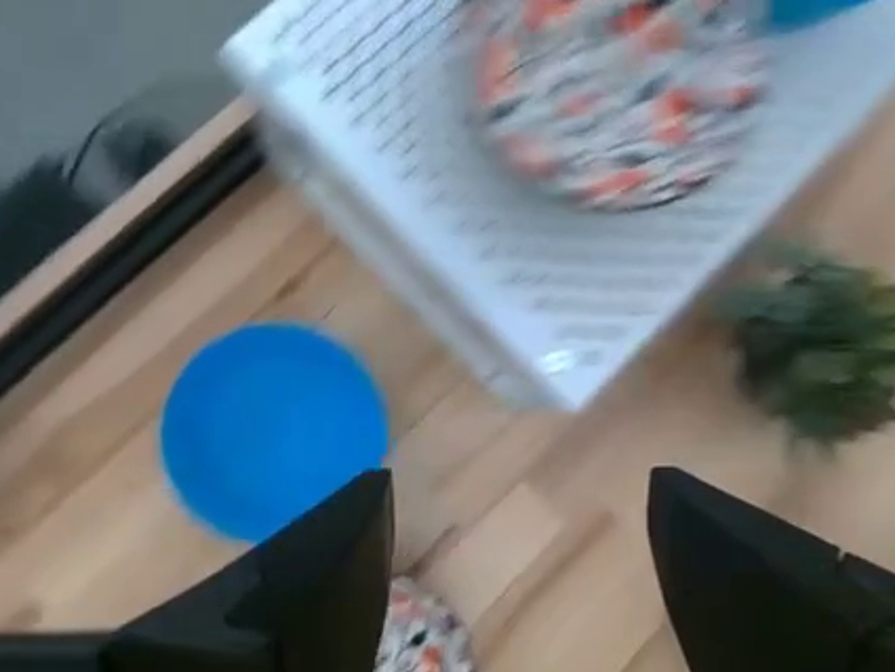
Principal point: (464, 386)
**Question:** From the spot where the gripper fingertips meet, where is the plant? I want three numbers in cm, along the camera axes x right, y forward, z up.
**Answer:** (19.0, 26.5, 5.4)

